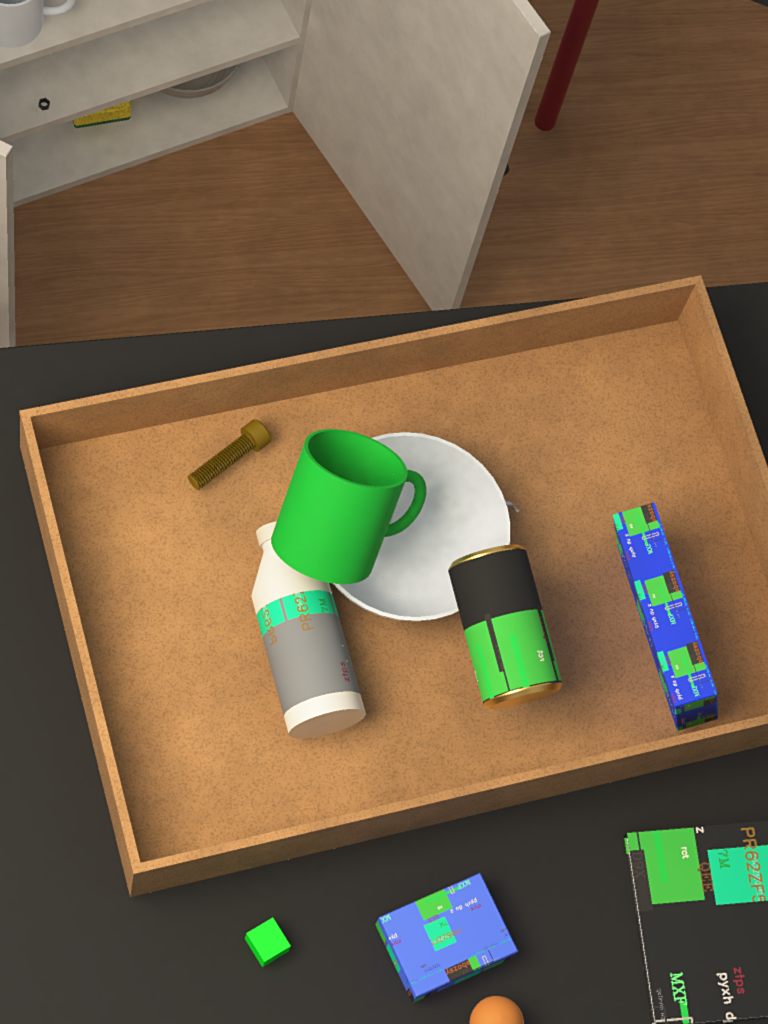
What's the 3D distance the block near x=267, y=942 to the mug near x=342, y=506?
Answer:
0.35 m
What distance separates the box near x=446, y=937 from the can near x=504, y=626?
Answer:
0.25 m
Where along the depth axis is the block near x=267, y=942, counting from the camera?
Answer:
2.12 m
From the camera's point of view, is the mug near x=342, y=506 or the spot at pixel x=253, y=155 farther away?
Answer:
The spot at pixel x=253, y=155
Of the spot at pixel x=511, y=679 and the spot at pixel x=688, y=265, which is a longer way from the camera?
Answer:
The spot at pixel x=688, y=265
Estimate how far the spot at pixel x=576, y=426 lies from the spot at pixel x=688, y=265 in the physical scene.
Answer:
1.18 m
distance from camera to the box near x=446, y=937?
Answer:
2.13 m
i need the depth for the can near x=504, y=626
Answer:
2.14 m
